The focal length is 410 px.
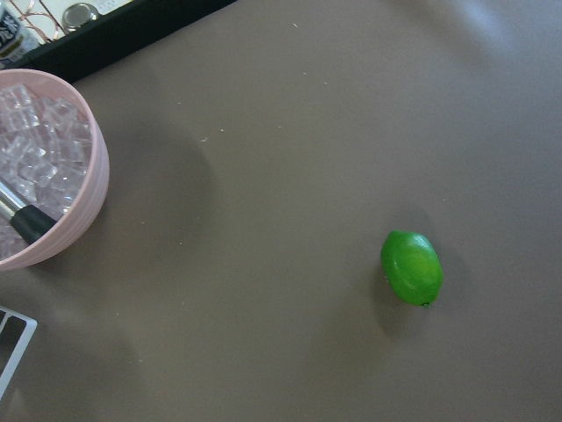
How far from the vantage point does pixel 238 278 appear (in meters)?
0.410

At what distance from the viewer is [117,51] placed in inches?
19.73

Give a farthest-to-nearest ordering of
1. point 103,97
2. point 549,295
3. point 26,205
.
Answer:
point 103,97 > point 549,295 > point 26,205

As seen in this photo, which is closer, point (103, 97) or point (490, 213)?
point (490, 213)

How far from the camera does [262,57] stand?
491 millimetres

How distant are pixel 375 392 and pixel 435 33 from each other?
40.4 cm

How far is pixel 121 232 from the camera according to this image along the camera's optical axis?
1.424 ft

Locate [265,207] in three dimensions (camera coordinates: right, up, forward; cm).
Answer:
(-1.7, 0.7, 43.1)

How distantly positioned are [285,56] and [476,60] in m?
0.220

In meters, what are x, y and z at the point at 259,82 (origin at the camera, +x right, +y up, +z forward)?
(-0.026, 0.154, 0.480)

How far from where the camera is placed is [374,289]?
0.397 metres

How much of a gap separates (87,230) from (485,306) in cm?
40.9

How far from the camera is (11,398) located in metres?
0.389

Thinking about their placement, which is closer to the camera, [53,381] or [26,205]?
[26,205]

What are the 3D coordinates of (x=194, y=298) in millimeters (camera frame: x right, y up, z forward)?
(-86, -85, 407)

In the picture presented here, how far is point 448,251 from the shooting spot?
40.4cm

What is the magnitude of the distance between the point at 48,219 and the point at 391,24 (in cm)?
43.1

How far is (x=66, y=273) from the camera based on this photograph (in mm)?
424

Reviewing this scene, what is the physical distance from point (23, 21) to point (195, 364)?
484mm

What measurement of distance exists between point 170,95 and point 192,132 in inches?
2.31

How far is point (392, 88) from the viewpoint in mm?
465

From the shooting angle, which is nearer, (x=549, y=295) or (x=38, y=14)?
(x=549, y=295)

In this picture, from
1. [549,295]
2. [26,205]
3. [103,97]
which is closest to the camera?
[26,205]
